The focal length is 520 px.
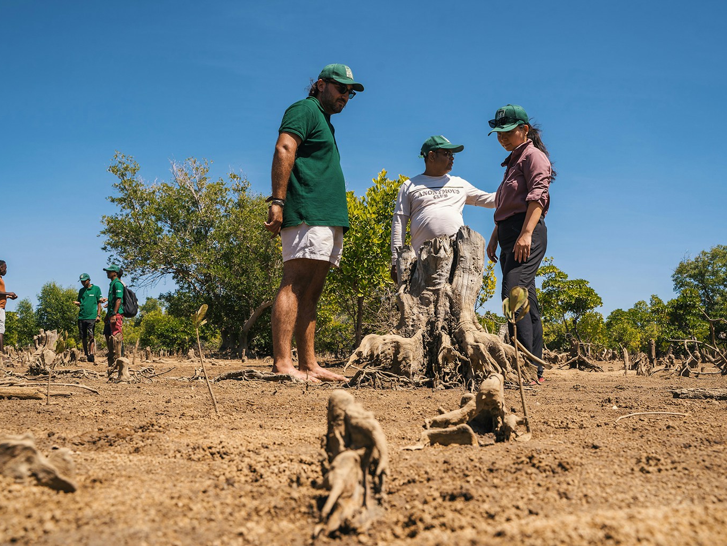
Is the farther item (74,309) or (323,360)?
(74,309)

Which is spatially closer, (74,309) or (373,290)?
(373,290)

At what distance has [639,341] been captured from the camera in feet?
102

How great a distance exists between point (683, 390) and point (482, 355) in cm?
136

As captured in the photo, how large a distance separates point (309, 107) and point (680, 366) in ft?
20.7

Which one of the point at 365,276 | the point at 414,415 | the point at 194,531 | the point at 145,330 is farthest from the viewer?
the point at 145,330

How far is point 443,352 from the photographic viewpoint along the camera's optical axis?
429 cm

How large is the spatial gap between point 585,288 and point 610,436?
1983cm

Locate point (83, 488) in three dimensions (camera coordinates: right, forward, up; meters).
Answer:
(-0.79, 1.51, -0.61)

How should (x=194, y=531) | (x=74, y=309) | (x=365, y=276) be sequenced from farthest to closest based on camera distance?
(x=74, y=309) → (x=365, y=276) → (x=194, y=531)

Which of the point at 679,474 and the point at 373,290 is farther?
the point at 373,290

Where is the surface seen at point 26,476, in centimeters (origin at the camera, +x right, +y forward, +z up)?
(-92, 145, -56)

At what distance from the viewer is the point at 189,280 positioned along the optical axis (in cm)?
1742

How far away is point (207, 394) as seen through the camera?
3684mm

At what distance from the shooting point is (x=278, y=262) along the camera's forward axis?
16.8 metres

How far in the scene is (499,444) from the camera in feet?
6.83

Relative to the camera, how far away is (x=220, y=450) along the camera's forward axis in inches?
78.0

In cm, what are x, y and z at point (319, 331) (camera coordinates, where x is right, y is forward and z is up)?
(-119, 1418, -157)

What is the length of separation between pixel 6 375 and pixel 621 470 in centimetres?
634

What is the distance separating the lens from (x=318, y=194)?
173 inches

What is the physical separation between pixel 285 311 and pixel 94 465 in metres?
2.52

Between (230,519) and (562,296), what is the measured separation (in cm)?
2089

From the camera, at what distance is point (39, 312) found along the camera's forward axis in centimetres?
3882
